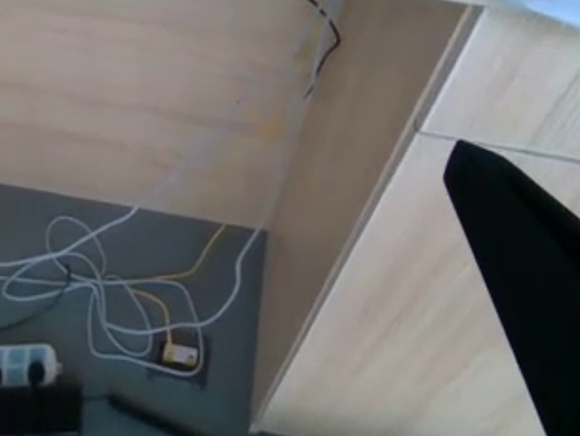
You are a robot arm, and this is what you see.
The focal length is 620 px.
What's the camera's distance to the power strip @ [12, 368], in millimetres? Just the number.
1085
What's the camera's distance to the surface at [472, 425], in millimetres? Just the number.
1033
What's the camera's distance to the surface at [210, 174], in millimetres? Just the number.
1267
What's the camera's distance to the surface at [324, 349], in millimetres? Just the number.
878
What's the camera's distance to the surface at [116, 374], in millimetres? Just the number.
1159
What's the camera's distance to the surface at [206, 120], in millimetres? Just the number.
1157
